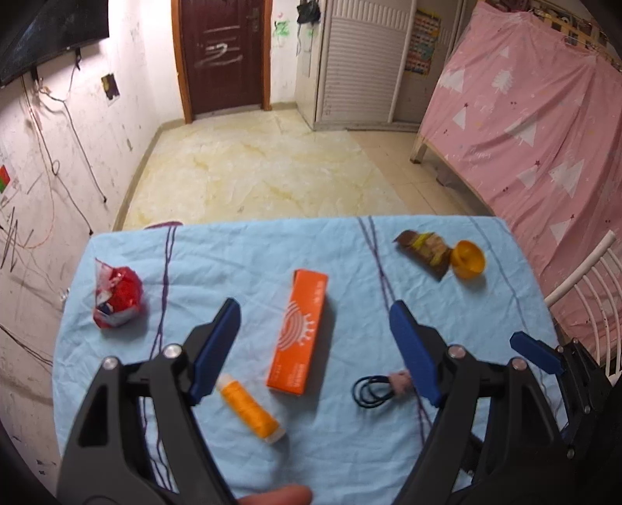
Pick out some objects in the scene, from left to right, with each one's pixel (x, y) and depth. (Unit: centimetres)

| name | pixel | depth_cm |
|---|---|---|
| orange thread spool | [264, 425] | 11.8 |
| orange box | [289, 371] | 13.7 |
| black hair tie | [368, 392] | 14.3 |
| brown snack packet | [429, 249] | 22.2 |
| yellow cup | [467, 261] | 22.1 |

